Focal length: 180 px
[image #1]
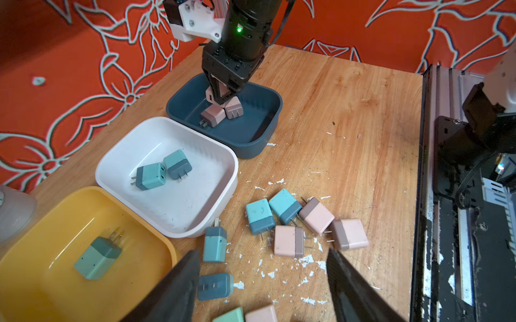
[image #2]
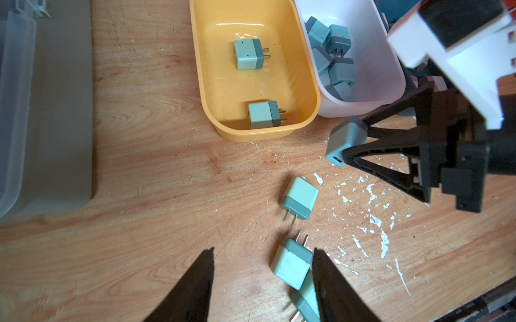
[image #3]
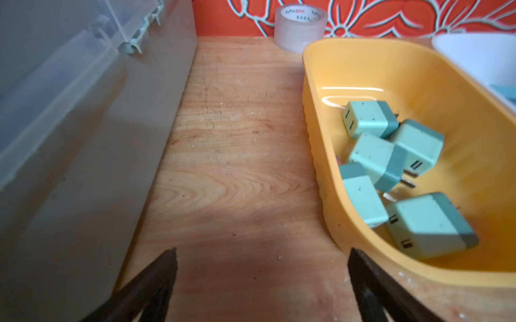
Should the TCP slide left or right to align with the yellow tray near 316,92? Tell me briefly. Right, as far as I can tell.
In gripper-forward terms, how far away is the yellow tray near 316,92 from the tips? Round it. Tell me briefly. About 11 cm along the axis.
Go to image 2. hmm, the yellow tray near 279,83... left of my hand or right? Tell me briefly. Should be right.
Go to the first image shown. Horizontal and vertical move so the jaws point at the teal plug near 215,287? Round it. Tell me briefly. 6 cm left and 16 cm down, roughly.
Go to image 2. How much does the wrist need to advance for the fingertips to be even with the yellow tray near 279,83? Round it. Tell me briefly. About 28 cm, forward only.
